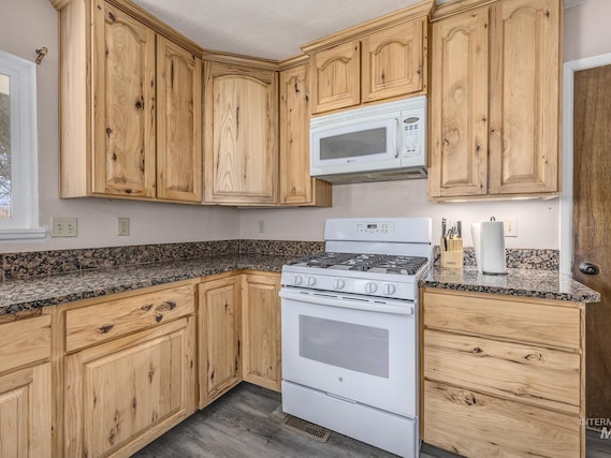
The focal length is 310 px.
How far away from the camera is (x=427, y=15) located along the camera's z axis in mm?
1698

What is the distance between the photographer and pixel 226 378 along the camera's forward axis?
2001 millimetres

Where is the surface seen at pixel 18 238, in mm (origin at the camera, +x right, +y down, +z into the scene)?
(-1396, 47, 1564)

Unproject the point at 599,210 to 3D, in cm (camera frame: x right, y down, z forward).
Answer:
(159, -10, 162)

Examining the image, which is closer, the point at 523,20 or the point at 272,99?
the point at 523,20

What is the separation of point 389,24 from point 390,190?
101cm

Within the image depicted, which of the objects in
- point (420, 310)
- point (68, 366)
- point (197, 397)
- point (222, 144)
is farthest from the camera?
point (222, 144)

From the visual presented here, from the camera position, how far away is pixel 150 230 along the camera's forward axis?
7.14 feet

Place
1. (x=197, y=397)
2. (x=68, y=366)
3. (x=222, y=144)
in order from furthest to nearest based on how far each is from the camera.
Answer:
(x=222, y=144), (x=197, y=397), (x=68, y=366)

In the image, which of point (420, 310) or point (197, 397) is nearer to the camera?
point (420, 310)

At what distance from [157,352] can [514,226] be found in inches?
82.9

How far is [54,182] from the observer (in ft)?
5.55

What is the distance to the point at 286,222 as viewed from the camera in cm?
265

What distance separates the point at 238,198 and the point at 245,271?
0.54 meters

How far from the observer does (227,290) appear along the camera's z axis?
1994mm

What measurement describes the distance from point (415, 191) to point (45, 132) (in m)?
2.16

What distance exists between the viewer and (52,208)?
5.53 feet

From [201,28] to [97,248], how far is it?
1.46 meters

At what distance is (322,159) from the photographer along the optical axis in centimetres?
204

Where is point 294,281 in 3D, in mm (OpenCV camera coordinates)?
(-58, 298, 1762)

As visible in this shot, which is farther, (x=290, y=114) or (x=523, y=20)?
(x=290, y=114)

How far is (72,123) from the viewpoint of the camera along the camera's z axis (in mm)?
1640

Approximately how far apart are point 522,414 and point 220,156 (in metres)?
2.22
